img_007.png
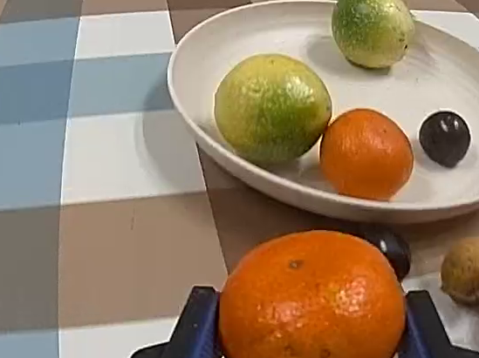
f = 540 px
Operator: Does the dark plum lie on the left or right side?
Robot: right
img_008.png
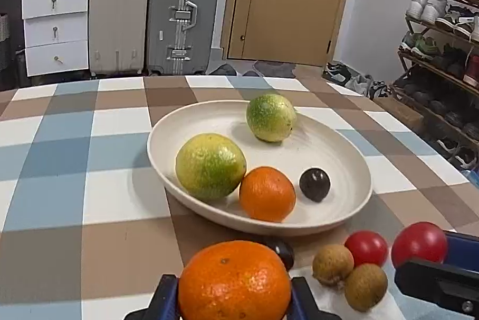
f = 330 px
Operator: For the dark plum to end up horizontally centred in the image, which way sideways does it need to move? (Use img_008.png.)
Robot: left
